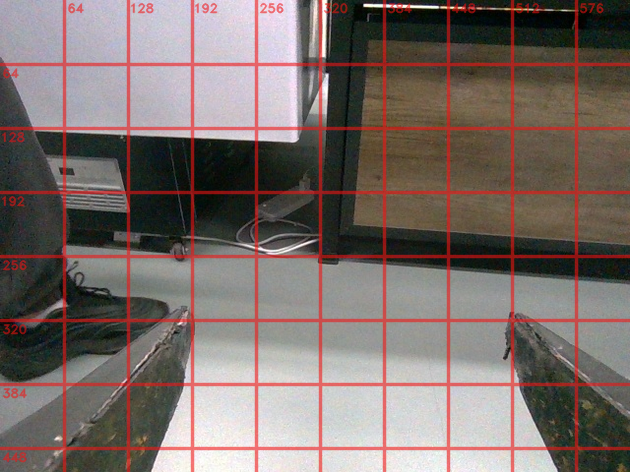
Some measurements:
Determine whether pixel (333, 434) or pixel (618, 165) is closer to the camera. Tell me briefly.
From the camera's viewpoint, the closer of pixel (333, 434) and pixel (618, 165) is pixel (333, 434).

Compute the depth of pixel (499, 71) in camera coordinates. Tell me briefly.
The estimated depth of pixel (499, 71) from the camera is 714 mm.

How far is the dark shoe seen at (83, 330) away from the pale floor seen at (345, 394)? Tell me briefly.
Straight-line distance, the dark shoe seen at (83, 330) to the pale floor seen at (345, 394): 496 mm.

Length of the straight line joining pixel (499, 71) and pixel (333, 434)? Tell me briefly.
The vector from pixel (499, 71) to pixel (333, 434) has a length of 700 mm.

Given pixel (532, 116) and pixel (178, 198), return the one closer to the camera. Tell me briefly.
Of pixel (532, 116) and pixel (178, 198), the shallower in depth is pixel (532, 116).

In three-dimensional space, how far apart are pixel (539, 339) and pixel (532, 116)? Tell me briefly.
As the crow flies, pixel (539, 339) to pixel (532, 116) is 804 mm.

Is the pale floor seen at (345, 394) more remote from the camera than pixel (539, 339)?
yes

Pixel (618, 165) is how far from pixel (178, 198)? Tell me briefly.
Going straight from pixel (178, 198) to pixel (618, 165) covers 949 mm.

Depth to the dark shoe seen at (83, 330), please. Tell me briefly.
The distance from the camera to the dark shoe seen at (83, 330) is 723 mm.

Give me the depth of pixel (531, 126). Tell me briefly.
The distance between the lens and pixel (531, 126) is 762 mm.

